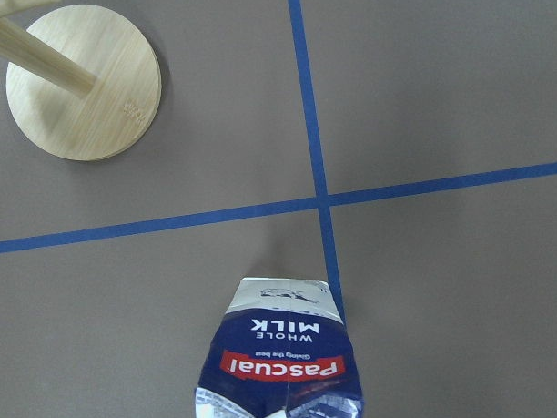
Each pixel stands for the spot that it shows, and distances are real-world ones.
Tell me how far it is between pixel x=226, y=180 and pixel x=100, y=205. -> 11.0 centimeters.
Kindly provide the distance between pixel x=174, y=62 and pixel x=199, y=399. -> 28.4 centimeters.
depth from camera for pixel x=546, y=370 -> 36.4 centimeters.
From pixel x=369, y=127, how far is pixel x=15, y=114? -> 29.7 centimeters.
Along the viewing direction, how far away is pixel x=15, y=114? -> 35.3 centimeters.
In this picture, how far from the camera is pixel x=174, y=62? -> 35.9 centimeters.
